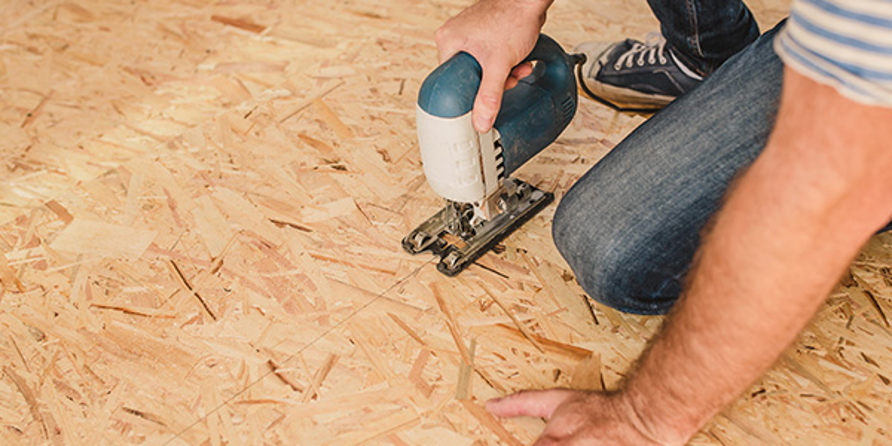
* **the metal base plate depth (centimetres):** 103.6
* **measured depth of the blue jeans at column 666, row 186 (centimetres):** 90.5
* **spatial distance the blue jeans at column 666, row 186 to the gray sneaker at column 634, row 75 (centimetres):** 31.8
